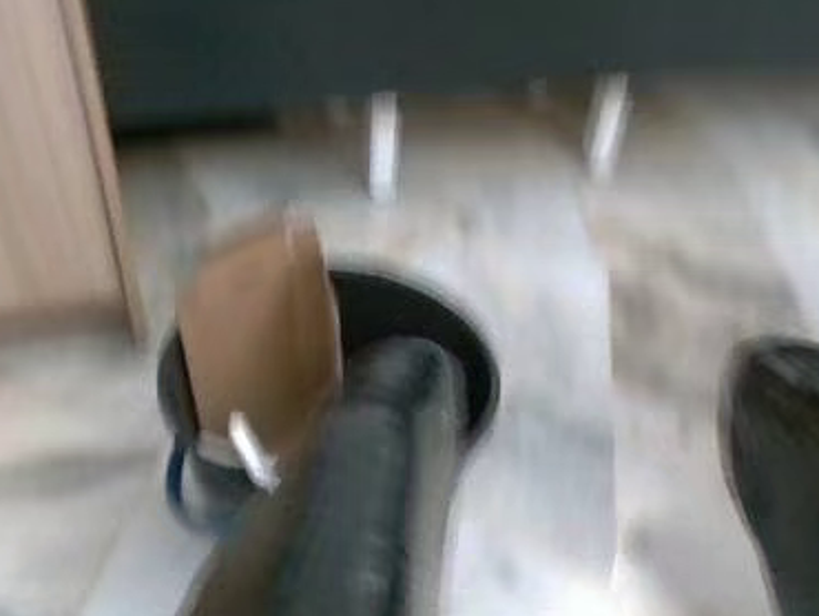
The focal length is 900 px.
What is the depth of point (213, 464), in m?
0.737
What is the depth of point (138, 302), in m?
1.085
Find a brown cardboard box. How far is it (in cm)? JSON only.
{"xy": [257, 317], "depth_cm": 85.3}
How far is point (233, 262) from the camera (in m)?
0.789
